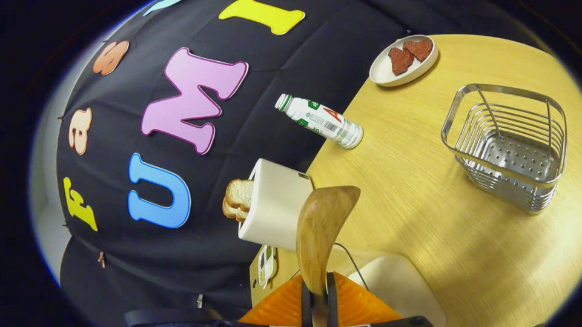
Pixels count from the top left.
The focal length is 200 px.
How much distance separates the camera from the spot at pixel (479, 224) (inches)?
Somewhere near 4.6 inches.
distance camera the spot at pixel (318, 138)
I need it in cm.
It's about 68.1 centimeters away.
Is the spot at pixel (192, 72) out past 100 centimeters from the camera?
No.
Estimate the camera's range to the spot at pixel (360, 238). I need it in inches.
11.1 inches.
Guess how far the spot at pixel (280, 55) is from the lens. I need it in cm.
Approximately 56.0 centimeters.
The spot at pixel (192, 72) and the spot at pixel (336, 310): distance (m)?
The distance is about 0.753 meters.
